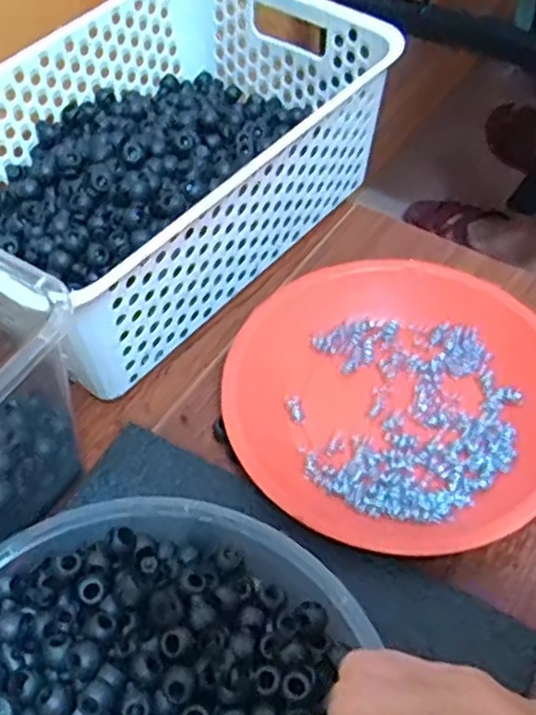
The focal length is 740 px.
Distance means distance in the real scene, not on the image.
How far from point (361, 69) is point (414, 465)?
0.280 metres

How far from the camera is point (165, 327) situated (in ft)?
1.484

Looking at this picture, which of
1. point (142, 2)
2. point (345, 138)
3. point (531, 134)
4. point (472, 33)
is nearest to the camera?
point (345, 138)

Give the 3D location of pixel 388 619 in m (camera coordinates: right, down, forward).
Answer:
(0.060, 0.132, 0.372)

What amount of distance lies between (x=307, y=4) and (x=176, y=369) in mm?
270

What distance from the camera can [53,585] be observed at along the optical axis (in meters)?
0.348

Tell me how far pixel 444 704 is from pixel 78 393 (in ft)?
0.981

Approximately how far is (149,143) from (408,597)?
33.1cm

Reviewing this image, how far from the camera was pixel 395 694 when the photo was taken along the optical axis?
0.757ft

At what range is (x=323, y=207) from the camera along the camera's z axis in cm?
53.0

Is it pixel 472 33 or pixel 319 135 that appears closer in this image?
pixel 319 135

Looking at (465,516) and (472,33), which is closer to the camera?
(465,516)

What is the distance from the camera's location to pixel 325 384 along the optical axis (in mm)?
457

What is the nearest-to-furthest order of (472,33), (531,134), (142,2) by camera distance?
(142,2) < (472,33) < (531,134)

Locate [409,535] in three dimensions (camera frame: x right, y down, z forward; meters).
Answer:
(0.072, 0.091, 0.382)

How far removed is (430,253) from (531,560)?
0.765 ft

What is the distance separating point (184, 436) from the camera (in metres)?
0.440

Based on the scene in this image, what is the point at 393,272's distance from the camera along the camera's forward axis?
48.4 centimetres

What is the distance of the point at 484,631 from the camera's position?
1.186ft

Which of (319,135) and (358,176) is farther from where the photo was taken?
(358,176)

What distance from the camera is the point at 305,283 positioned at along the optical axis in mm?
476

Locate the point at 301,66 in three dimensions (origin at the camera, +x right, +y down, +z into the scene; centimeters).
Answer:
(2.5, -21.6, 55.6)

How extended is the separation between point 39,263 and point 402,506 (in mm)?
265
